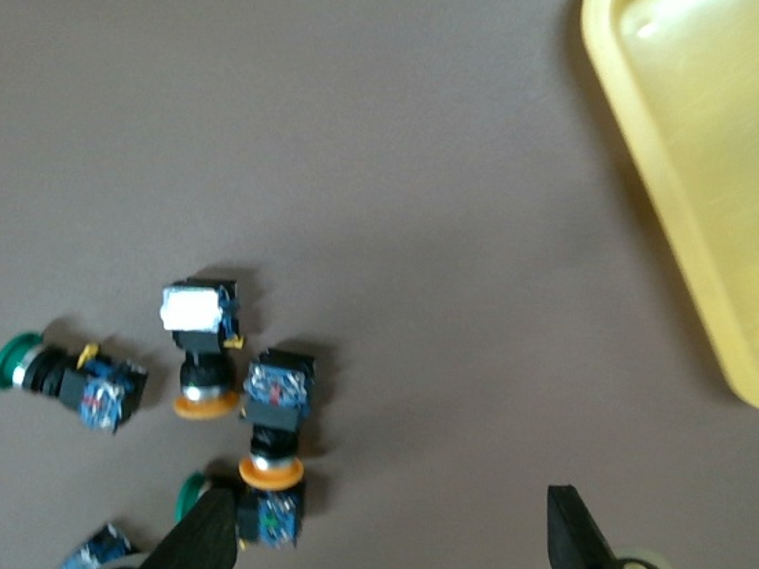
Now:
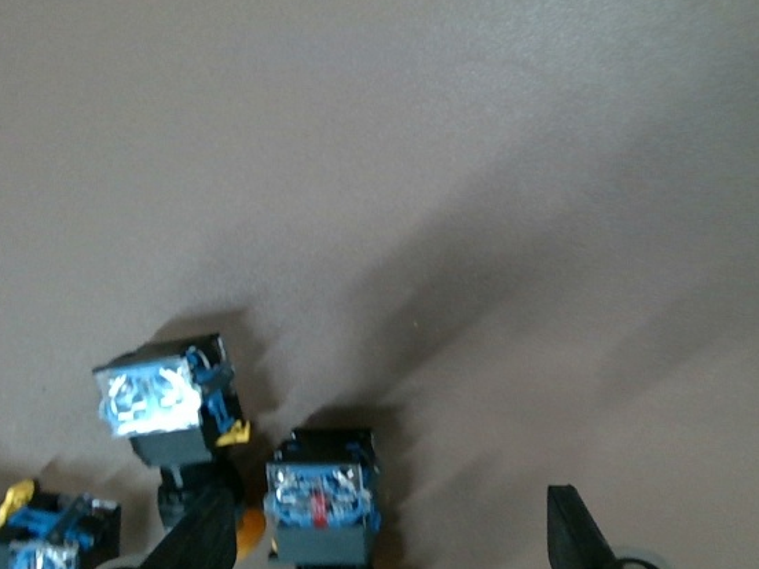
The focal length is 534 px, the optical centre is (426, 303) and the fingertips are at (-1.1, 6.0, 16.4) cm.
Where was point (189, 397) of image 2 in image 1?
[214, 314]
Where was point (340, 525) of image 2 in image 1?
[285, 406]
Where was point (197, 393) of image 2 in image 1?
[219, 313]
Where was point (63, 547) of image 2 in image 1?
[116, 386]
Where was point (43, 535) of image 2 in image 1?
[105, 376]
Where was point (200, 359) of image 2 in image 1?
[224, 293]
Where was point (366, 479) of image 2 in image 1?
[306, 383]
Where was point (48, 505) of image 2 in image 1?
[106, 361]
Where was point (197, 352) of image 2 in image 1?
[223, 289]
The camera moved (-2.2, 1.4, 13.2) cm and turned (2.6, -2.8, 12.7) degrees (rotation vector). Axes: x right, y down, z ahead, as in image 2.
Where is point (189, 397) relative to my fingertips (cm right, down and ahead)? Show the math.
Same point in image 1: (214, 314)
Lens distortion: small
Without the rotation = (214, 314) rotated by (-2.6, 2.8, -12.7) degrees = (253, 381)
Parallax in x = 253 - 189 = 64 px
Pixels from centre = 253 - 426 = -173 px
Depth = (focal length * move right - pixels from centre * move ahead) / parallax = (534 * (-2.2) - (-173) * 13.2) / 64 = (-1174.8 - (-2283.6)) / 64 = 1108.8 / 64 = 17.3 cm
Right of the camera = (x - centre x) * depth / focal length = (189 - 426) * 17.3 / 534 = -7.7 cm
Down from the camera = (y - centre y) * depth / focal length = (397 - 303) * 17.3 / 534 = 3.0 cm
From the fingertips = (right, down, depth) - fingertips = (-7.7, 3.0, 17.3) - (-1.1, 6.0, 16.4) = (-6.6, -3.0, 0.9) cm
Between the fingers? no
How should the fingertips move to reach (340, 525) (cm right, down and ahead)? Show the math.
Same point in image 1: (285, 406)
Lens distortion: small
Without the rotation = (285, 406) rotated by (-2.6, 2.8, -12.7) degrees = (340, 456)
Parallax in y = 456 - 525 = -69 px
Pixels from centre = 456 - 303 = 153 px
Depth = (focal length * move down - pixels from centre * move ahead) / parallax = (534 * 1.4 - 153 * 13.2) / (-69) = (747.6 - 2019.6) / (-69) = -1272 / (-69) = 18.4 cm
Right of the camera = (x - centre x) * depth / focal length = (340 - 426) * 18.4 / 534 = -3.0 cm
Down from the camera = (y - centre y) * depth / focal length = (525 - 303) * 18.4 / 534 = 7.6 cm
From the fingertips = (right, down, depth) - fingertips = (-3.0, 7.6, 18.4) - (-1.1, 6.0, 16.4) = (-1.9, 1.6, 2.0) cm
Between the fingers? no
